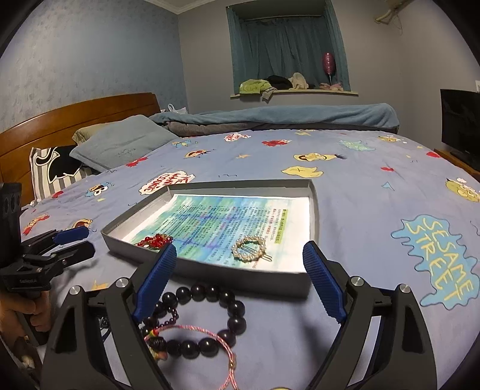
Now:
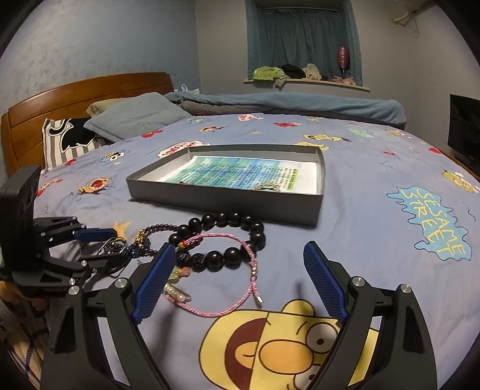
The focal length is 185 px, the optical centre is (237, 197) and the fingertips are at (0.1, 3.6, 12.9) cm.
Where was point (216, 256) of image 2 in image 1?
[190, 347]
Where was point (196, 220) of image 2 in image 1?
[170, 296]
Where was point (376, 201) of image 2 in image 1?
[379, 246]
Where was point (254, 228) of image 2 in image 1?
[233, 309]
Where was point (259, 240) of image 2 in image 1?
[238, 326]
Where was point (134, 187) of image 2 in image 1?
[110, 242]
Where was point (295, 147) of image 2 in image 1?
[284, 182]
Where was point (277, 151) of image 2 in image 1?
[264, 187]
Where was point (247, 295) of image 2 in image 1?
[226, 385]
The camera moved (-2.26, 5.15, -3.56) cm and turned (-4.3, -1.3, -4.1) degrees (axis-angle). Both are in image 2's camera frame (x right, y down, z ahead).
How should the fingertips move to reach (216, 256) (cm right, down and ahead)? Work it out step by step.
Match in image 1: (190, 347)
Lens distortion: too large to triangulate
Depth by eye ≈ 14.1 cm
Right of the camera ≈ -1.7 cm
Down from the camera ≈ 4.7 cm
Offset = (right, down, depth) - fingertips = (-1.7, 4.7, 14.1) - (0.1, 3.6, 12.9) = (-1.8, 1.1, 1.2) cm
Between the fingers? maybe
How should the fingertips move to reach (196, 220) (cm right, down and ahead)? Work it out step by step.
Match in image 1: (170, 296)
Lens distortion: too large to triangulate
Depth by eye ≈ 18.8 cm
Right of the camera ≈ -4.3 cm
Down from the camera ≈ 2.5 cm
Offset = (right, down, depth) - fingertips = (-4.3, 2.5, 18.8) - (0.1, 3.6, 12.9) = (-4.4, -1.1, 5.9) cm
Between the fingers? no
